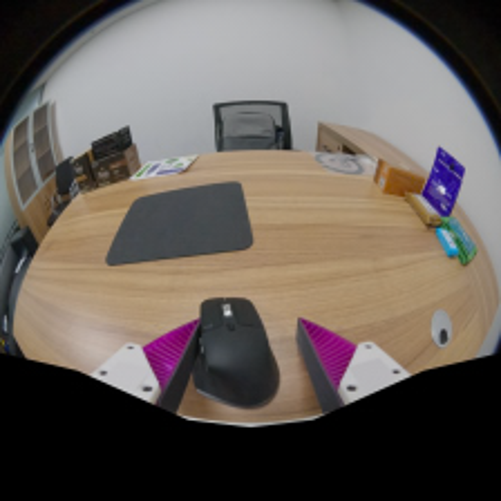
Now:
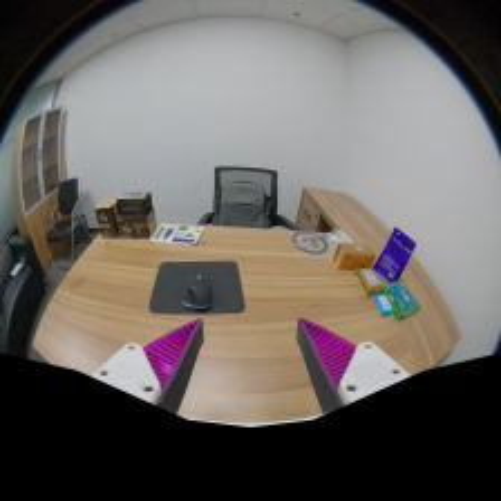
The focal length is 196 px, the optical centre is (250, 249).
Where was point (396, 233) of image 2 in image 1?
[442, 154]
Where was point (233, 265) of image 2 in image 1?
[236, 186]
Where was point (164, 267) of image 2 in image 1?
[141, 201]
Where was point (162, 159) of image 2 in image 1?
[158, 115]
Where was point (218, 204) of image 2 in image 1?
[219, 140]
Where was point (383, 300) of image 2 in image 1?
[446, 236]
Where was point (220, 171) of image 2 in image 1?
[219, 107]
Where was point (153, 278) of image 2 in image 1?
[122, 219]
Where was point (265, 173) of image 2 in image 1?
[273, 105]
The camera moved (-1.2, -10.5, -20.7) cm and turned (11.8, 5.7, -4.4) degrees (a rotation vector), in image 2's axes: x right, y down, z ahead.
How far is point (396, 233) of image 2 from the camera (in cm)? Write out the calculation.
Match in image 1: (442, 154)
Lens distortion: too large to triangulate
Depth ≈ 58.0 cm
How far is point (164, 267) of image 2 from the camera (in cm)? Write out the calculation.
Match in image 1: (141, 201)
Lens distortion: too large to triangulate
Depth ≈ 58.2 cm
